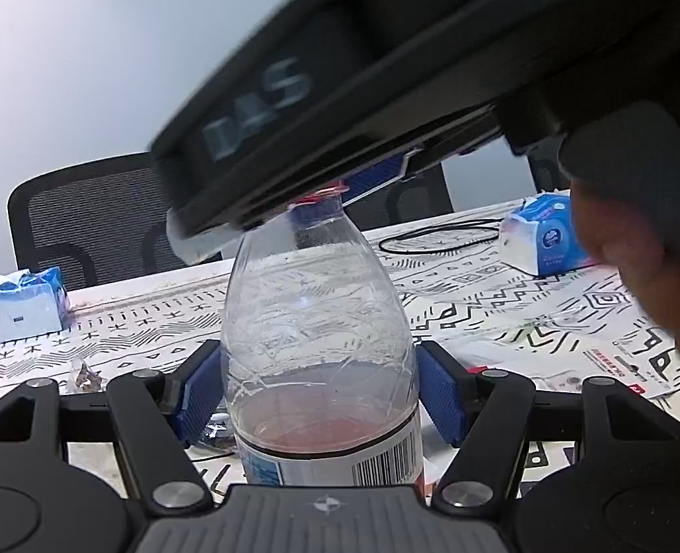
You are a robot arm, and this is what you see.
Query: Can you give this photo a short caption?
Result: Two grippers hold a clear plastic bottle at a table with a patterned cloth.
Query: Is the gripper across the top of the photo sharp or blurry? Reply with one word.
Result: Blurry
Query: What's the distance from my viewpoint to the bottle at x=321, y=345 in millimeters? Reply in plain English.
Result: The bottle at x=321, y=345 appears at a camera distance of 131mm.
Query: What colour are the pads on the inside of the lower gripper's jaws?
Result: The pads on the lower gripper's jaws are dark blue.
